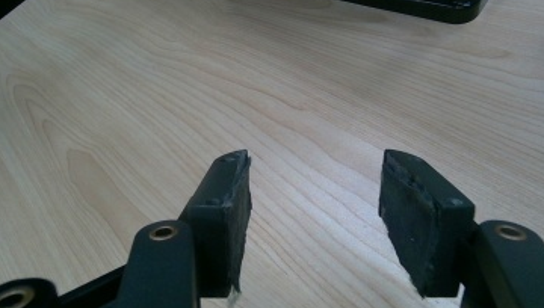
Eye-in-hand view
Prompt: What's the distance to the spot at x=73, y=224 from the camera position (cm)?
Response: approx. 23.2 centimeters

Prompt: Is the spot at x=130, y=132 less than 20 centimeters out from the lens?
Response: no

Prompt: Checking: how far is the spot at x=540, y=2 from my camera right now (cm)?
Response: approx. 20.0 centimeters

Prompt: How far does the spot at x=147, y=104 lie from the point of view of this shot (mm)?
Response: approx. 271 millimeters

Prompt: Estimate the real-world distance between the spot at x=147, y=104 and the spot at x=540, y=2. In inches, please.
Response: approx. 11.3 inches

